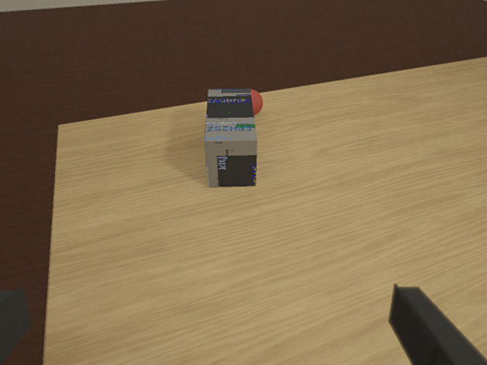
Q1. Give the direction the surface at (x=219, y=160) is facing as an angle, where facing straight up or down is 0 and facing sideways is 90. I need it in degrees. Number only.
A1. 90

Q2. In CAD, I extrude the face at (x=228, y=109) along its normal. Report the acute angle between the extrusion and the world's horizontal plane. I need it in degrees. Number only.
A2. 90

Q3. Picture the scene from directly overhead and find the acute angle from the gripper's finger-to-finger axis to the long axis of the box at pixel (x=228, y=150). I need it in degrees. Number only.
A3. 88

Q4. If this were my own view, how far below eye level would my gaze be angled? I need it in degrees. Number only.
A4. 39

